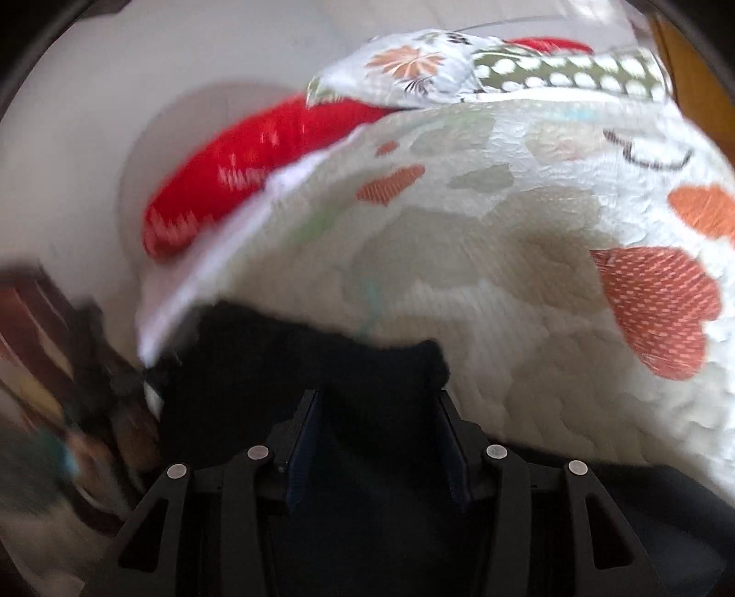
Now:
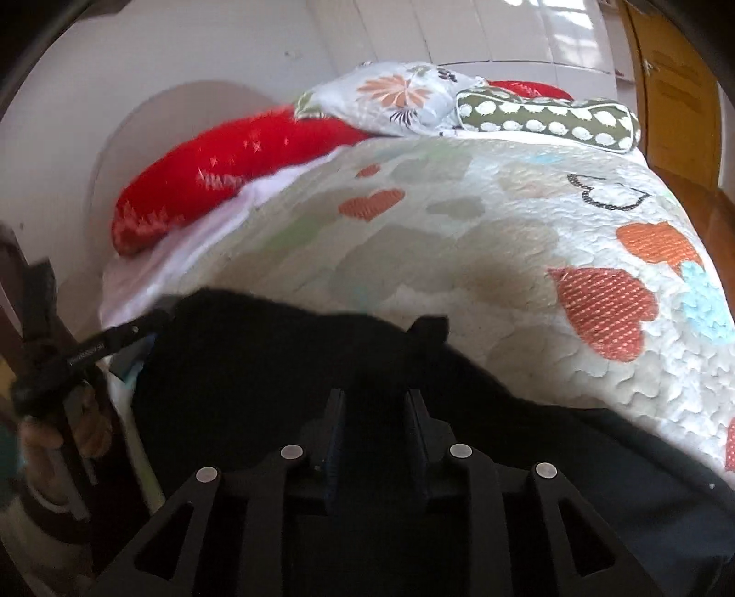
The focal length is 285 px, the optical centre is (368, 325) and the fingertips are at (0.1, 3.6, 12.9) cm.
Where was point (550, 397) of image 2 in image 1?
[585, 430]
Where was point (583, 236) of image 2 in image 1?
[630, 205]
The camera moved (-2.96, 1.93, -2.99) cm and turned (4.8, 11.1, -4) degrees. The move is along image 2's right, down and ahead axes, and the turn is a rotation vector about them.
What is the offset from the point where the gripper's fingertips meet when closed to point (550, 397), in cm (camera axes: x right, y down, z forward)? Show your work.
Match in image 1: (585, 430)
Lens distortion: too large to triangulate
Depth by eye ≈ 13.2 cm
Right of the camera ≈ 10.2 cm
Down from the camera ≈ 4.0 cm
From the fingertips = (right, down, depth) − fingertips = (10.2, 4.0, 13.2) − (0.1, 3.6, 12.9) = (10.1, 0.4, 0.3) cm
Is that point where the fingertips would close? no
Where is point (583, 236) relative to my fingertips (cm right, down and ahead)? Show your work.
Match in image 1: (630, 205)
Lens distortion: too large to triangulate
Depth by eye ≈ 19.3 cm
Right of the camera ≈ 19.4 cm
Down from the camera ≈ -8.1 cm
From the fingertips = (right, down, depth) − fingertips = (19.4, -8.1, 19.3) − (0.1, 3.6, 12.9) = (19.3, -11.7, 6.4) cm
Is that point where the fingertips would close? no
